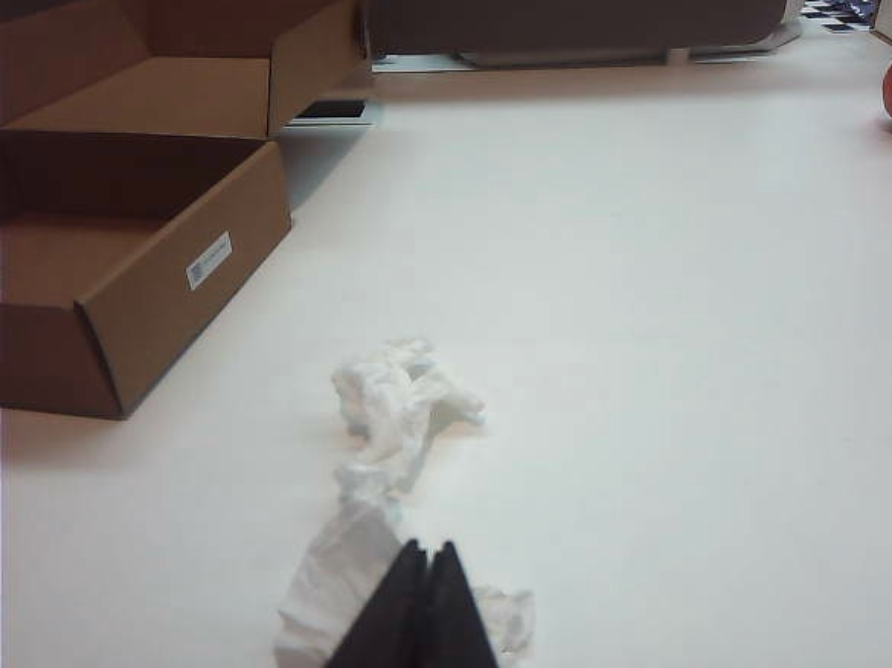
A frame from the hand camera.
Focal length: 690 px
- What is the projected distance from the fingertips to the box at x=130, y=270 along the approach direction? Round it.
- 20cm
- how much to nudge the hand left or right for the box at x=130, y=270
Round it.
- 15cm left
